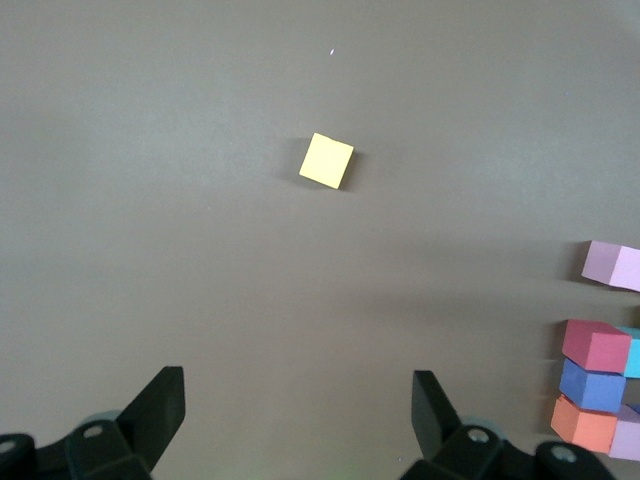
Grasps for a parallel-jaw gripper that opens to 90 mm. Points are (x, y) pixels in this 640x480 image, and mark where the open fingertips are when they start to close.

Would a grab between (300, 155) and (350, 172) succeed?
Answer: Yes

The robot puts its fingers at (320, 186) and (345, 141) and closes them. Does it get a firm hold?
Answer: Yes

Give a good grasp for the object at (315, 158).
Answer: [[301, 152], [351, 172]]

